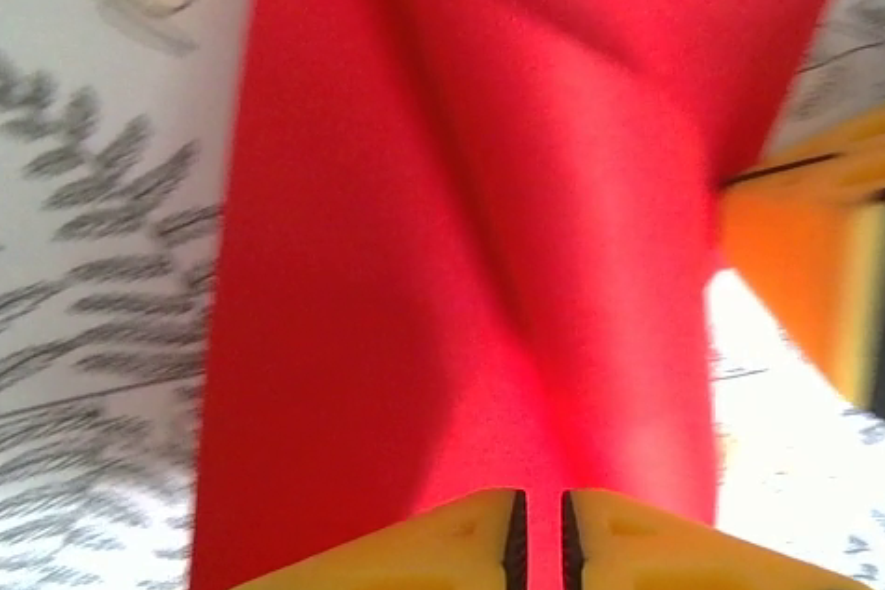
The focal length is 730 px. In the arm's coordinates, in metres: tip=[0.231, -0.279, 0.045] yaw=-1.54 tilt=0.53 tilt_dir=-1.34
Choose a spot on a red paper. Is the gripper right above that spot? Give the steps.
Red paper: pixel (531, 21)
Where the gripper would land: (450, 410)
Error right in the picture ≈ 0.015 m
Error up in the picture ≈ 0.061 m
Picture right, in the arm's axes = (cos(yaw), sin(yaw)) = (cos(-1.54), sin(-1.54)) = (0.031, -1.000)
Picture up, in the arm's axes = (-sin(yaw), cos(yaw)) = (1.000, 0.031)
Move = error right × picture right + error up × picture up = 0.015 × (0.031, -1.000) + 0.061 × (1.000, 0.031) = (0.061, -0.013) m
New position = tip + move = (0.231, -0.279) + (0.061, -0.013) = (0.292, -0.292) m
Length of the move = √(0.061² + (-0.013)²) = 0.062 m
Lined up (within 0.02 m)? 0.062 ≥ 0.02, so no
